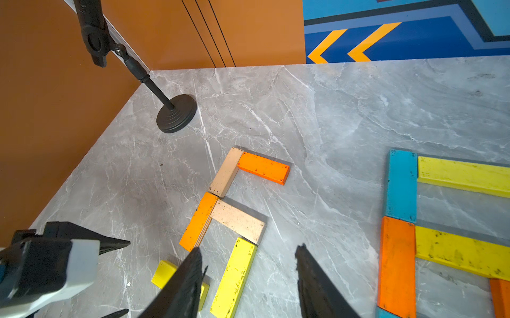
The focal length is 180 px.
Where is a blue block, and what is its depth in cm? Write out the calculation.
Position in the image: (402, 160)
Edges: (400, 219), (404, 151)
Size in the image = √((404 - 400)² + (219 - 151)²) = 68 px
Real size ≈ 8.8 cm
Distance from the camera = focal length × real size / size in the image = 180 × 8.8 / 68 = 23.3 cm
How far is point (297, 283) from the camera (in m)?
0.224
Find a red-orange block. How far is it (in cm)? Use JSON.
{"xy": [397, 281], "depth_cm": 18.7}
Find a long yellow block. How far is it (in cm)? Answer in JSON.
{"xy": [227, 297], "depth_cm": 22.9}
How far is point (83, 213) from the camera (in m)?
0.413
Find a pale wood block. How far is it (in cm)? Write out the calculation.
Position in the image: (225, 175)
Edges: (215, 194), (239, 149)
Size in the image = √((239 - 215)² + (194 - 149)²) = 51 px
Real size ≈ 8.8 cm
Distance from the camera = focal length × real size / size in the image = 180 × 8.8 / 51 = 31.1 cm
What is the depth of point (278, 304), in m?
0.221
